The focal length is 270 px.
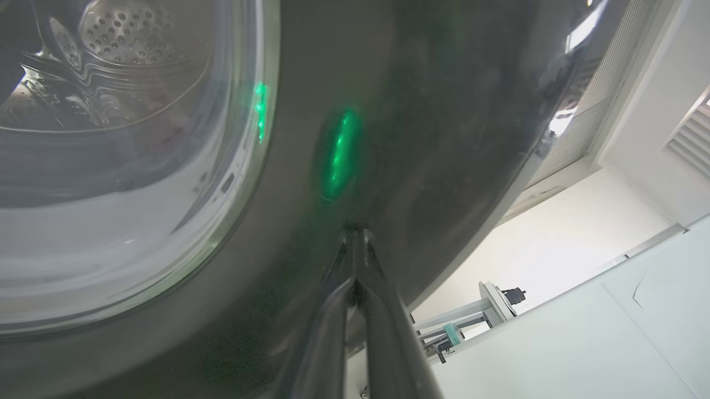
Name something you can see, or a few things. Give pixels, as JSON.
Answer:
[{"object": "door", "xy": [416, 138]}, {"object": "perforated drum", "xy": [127, 34]}]

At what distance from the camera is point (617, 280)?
3.416ft
